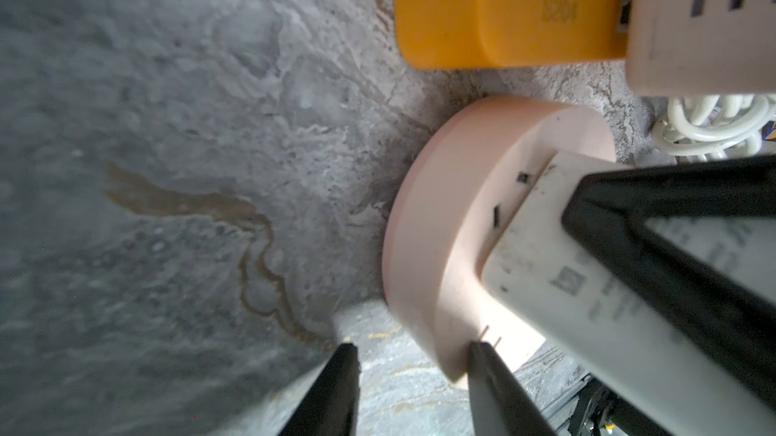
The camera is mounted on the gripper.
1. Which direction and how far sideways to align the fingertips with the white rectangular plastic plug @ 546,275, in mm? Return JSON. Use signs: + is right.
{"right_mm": 34}
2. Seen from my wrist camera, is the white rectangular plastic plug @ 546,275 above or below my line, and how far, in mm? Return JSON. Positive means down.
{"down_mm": -37}
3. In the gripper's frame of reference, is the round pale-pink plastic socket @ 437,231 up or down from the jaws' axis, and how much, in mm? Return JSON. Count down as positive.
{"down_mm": -44}
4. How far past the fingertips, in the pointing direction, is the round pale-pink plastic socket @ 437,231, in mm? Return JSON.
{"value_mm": 6}
